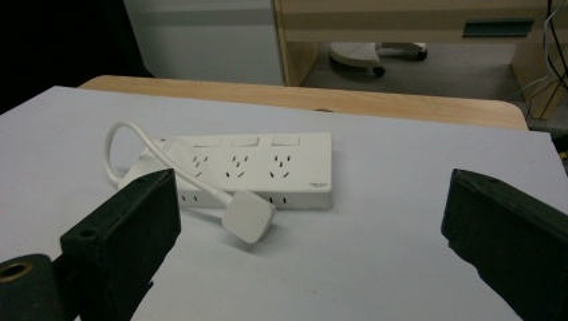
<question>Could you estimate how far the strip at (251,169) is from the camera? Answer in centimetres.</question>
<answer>28.4</answer>
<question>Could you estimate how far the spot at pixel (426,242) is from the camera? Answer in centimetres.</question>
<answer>22.7</answer>
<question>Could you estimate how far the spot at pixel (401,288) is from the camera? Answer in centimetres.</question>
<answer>20.4</answer>
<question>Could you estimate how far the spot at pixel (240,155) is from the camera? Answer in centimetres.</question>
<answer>30.1</answer>
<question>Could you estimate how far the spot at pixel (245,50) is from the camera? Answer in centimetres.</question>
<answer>153.6</answer>
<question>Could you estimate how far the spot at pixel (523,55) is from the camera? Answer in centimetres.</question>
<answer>149.0</answer>
